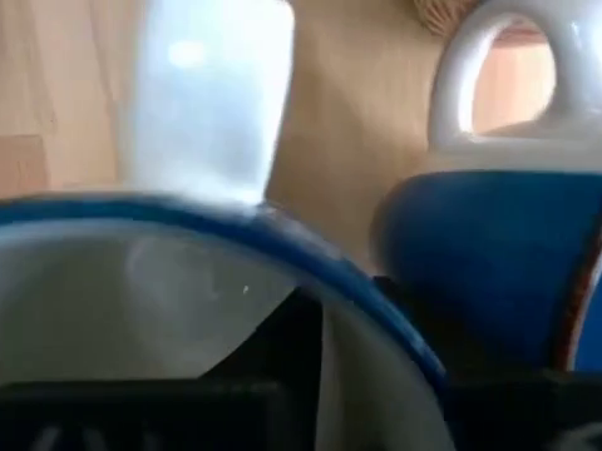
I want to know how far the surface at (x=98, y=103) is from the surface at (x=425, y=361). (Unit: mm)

167

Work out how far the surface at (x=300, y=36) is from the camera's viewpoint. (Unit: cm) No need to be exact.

14

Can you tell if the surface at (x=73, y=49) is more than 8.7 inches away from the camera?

No

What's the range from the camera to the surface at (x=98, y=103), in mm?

172

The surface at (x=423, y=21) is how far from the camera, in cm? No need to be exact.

15

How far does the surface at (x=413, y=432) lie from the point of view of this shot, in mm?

71

